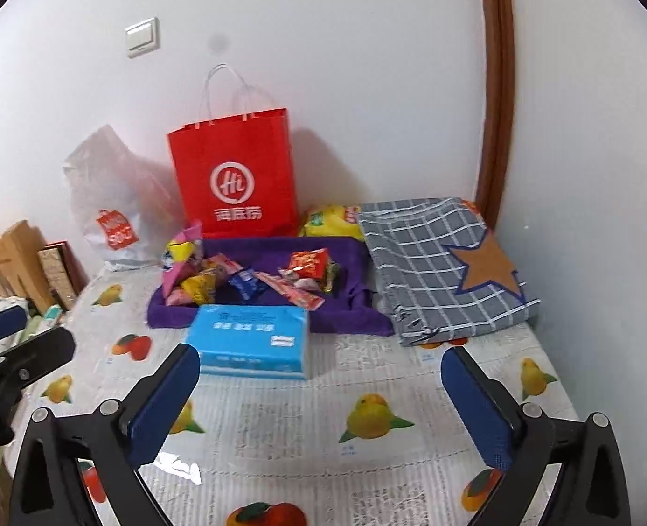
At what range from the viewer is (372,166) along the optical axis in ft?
2.035

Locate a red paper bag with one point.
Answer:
(236, 175)

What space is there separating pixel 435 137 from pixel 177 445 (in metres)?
0.737

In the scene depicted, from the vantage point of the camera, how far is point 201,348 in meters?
0.317

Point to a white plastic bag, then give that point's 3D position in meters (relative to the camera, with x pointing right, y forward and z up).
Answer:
(114,199), at (-0.400, 0.435, 0.124)

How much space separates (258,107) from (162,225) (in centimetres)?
31.7

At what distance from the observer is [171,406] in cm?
7.9

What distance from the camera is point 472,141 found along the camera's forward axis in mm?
584

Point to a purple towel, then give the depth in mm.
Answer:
[352,307], 403 mm

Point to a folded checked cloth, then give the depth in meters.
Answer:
[441,269], 0.477 meters

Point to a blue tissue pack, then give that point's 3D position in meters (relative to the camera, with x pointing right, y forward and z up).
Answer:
[252, 342], at (-0.084, 0.324, -0.094)

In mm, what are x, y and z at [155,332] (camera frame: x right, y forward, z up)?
(-276, 405, -114)

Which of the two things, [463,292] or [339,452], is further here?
[463,292]

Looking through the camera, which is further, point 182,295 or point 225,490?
point 182,295

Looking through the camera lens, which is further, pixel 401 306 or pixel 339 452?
pixel 401 306

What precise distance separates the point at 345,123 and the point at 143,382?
0.603 meters

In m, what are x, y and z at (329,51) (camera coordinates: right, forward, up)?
(0.013, 0.470, 0.431)

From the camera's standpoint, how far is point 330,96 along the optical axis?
0.528 meters

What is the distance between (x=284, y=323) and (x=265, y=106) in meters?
0.449

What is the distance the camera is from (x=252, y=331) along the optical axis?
33.6 cm

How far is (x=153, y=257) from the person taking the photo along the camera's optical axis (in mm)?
546

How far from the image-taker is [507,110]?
483mm
